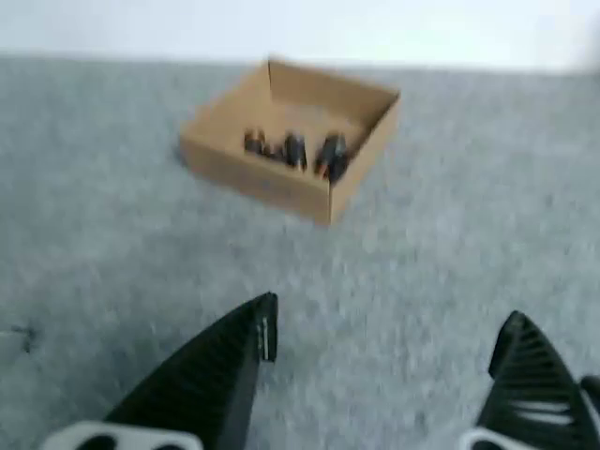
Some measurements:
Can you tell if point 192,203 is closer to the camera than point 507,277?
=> No
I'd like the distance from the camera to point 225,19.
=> 51 cm
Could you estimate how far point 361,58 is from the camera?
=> 53 cm
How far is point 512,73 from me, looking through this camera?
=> 48 cm
